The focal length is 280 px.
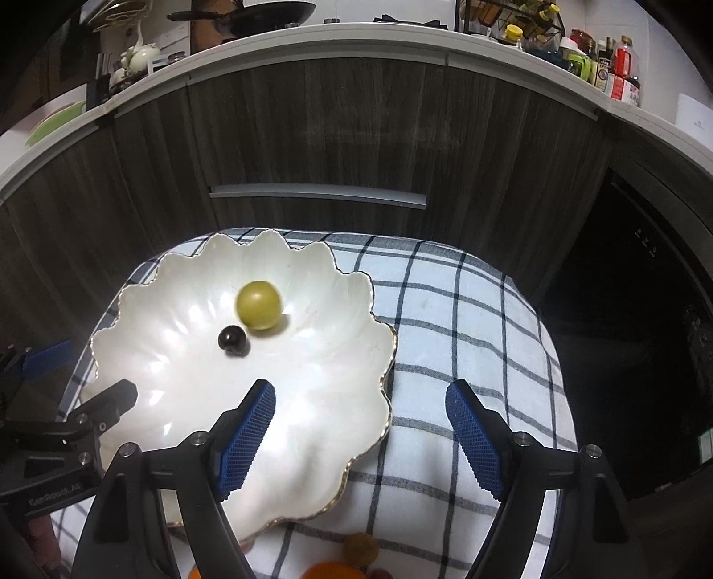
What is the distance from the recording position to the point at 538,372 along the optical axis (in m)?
0.237

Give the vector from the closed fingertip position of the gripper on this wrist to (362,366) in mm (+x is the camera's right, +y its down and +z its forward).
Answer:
(0, 10, 84)

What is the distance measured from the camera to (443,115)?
0.436m

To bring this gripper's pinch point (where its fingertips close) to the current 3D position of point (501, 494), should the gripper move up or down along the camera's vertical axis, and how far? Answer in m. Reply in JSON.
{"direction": "down", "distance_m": 0.017}

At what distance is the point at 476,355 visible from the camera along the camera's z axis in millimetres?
257

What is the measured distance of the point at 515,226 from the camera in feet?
1.933

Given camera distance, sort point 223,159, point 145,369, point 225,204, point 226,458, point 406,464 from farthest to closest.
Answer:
point 225,204
point 223,159
point 145,369
point 406,464
point 226,458

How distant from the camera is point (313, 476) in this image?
16.4 centimetres

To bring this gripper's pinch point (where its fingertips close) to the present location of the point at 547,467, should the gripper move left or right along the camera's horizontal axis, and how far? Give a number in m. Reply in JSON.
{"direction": "right", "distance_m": 0.053}

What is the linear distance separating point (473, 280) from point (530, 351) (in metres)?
0.115

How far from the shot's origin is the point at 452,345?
10.51 inches

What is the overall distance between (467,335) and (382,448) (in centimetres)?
14.6

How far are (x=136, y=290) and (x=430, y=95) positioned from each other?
1.899ft

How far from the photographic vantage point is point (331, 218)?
673 mm

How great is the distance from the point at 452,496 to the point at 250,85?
75.1 centimetres

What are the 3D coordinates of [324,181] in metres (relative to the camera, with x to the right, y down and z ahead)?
(-0.085, -0.299, 0.603)

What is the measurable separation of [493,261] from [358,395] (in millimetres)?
636

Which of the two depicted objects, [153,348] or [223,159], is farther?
[223,159]

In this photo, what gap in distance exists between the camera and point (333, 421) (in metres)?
0.202

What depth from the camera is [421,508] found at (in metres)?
0.166

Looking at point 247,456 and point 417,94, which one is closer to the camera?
point 247,456

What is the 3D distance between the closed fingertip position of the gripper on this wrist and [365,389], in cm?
7.1

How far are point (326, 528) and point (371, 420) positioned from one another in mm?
101

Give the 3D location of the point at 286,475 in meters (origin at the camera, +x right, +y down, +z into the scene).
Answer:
(-0.056, 0.128, 0.174)

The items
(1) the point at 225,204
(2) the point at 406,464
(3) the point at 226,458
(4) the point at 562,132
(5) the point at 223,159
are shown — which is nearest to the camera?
(3) the point at 226,458

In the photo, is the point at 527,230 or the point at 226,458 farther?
the point at 527,230

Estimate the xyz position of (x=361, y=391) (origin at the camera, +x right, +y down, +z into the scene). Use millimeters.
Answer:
(1, 64, 200)
